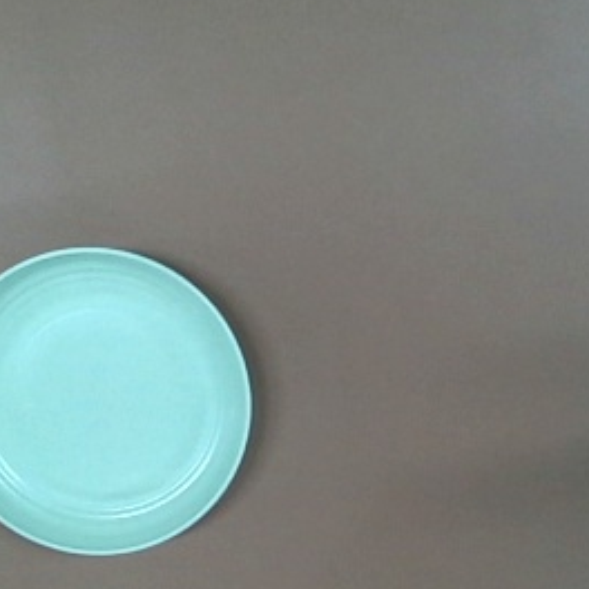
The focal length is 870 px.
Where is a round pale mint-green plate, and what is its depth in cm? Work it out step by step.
Position in the image: (94, 382)
Endpoints: (94, 248), (94, 554)
Size in pixels = 554 - 248 = 306 px
Real size: about 19.9 cm
Depth = focal length * real size / size in pixels = 870 * 19.9 / 306 = 56.6 cm
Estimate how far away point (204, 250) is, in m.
0.549
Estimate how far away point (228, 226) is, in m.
0.546
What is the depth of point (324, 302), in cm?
55.5
